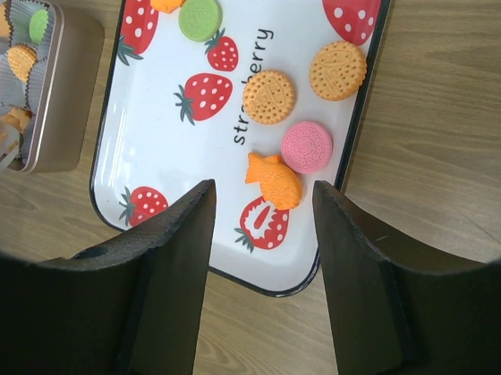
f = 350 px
If I exchange the positions of the orange fish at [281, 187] and the green disc at [199, 15], which way does the green disc at [199, 15] travel in this photo, right or left? right
Starting at the pink disc at [307, 143] in the picture, which direction, left or right, leads horizontally to the green disc at [199, 15]? left
Scanning upward from the bottom edge of the image, which of the orange fish or the green disc at [199, 15] do you hit last? the green disc
Which side of the photo, top or bottom, should a crop start from so that the orange fish disappears before the green disc at [199, 15]? bottom
